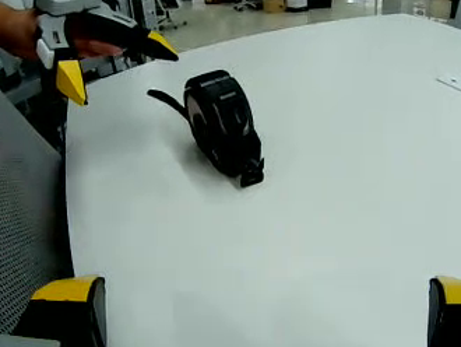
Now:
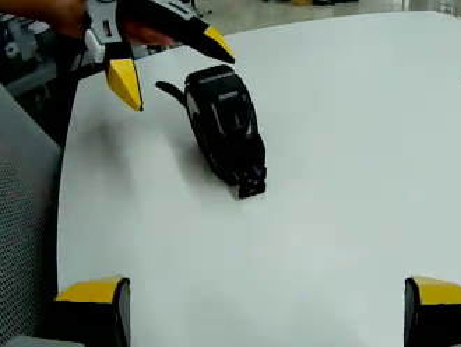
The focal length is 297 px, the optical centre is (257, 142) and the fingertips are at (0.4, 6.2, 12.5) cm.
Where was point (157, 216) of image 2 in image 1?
[164, 208]
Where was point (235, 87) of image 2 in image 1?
[233, 88]
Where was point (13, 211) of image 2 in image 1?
[22, 214]
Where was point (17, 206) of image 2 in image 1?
[26, 208]
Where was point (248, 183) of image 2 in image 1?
[248, 173]
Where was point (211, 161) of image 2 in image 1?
[213, 156]
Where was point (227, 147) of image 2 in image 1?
[227, 143]
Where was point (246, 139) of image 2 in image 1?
[244, 135]
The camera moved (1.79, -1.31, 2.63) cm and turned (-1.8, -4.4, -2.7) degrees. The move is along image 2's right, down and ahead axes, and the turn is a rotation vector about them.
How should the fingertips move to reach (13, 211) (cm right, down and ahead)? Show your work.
Same point in image 1: (22, 214)
Lens distortion: too large to triangulate
Depth ~ 19.2 cm
Right of the camera ~ -21.8 cm
Down from the camera ~ 6.2 cm
Offset = (right, down, depth) - fingertips = (-21.8, 6.2, 19.2) - (0.4, 6.2, 12.5) = (-22.2, 0.0, 6.7) cm
Between the fingers? no
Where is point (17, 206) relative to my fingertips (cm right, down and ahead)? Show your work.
Same point in image 1: (26, 208)
Lens distortion: too large to triangulate
Depth ~ 20.2 cm
Right of the camera ~ -22.1 cm
Down from the camera ~ 5.9 cm
Offset = (right, down, depth) - fingertips = (-22.1, 5.9, 20.2) - (0.4, 6.2, 12.5) = (-22.5, -0.3, 7.7) cm
Between the fingers? no
